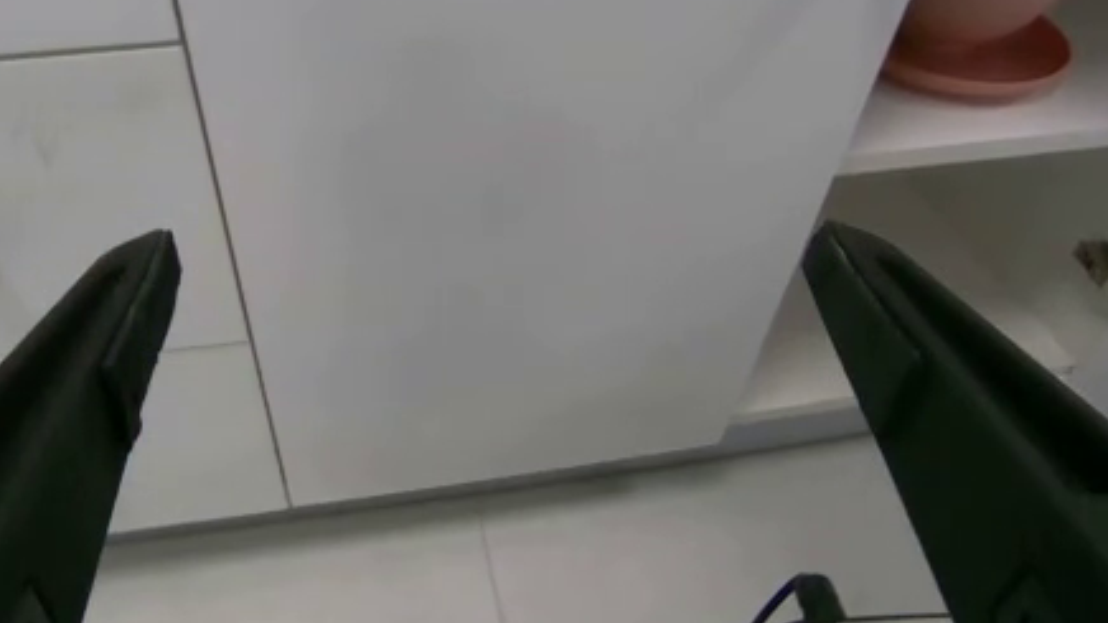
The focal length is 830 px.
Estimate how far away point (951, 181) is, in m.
0.868
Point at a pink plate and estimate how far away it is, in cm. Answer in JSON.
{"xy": [1015, 67], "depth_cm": 59.0}
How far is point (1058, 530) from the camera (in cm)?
7.6
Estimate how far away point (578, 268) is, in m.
0.538
